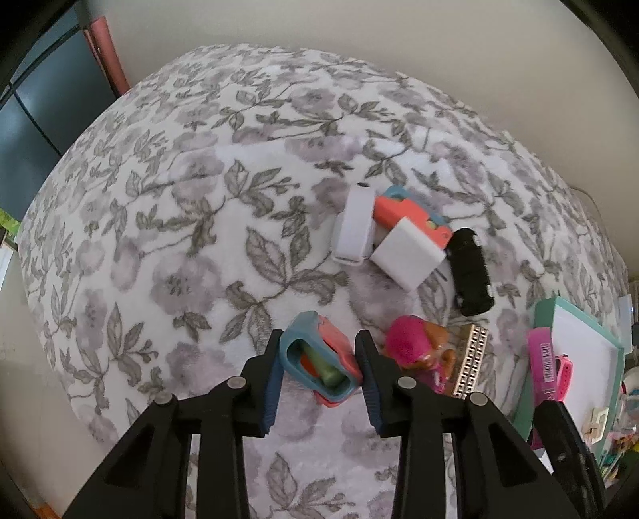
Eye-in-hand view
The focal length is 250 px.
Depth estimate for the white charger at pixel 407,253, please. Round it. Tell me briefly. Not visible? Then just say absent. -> Estimated at 7 inches.
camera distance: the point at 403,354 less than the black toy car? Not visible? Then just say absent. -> yes
